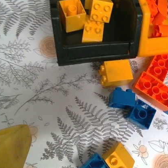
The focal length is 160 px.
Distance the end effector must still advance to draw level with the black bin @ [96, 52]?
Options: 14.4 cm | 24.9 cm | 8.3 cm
14.4 cm
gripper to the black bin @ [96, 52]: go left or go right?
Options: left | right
left
